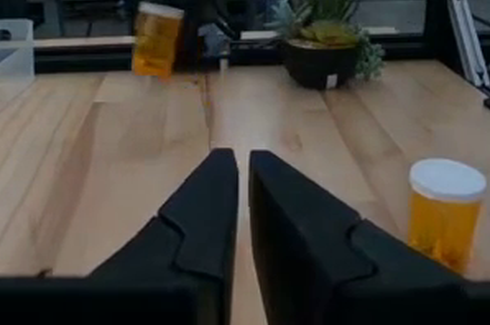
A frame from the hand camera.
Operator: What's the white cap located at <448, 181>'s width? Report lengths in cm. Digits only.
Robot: 4.6
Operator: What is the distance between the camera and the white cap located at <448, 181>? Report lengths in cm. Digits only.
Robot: 33.7
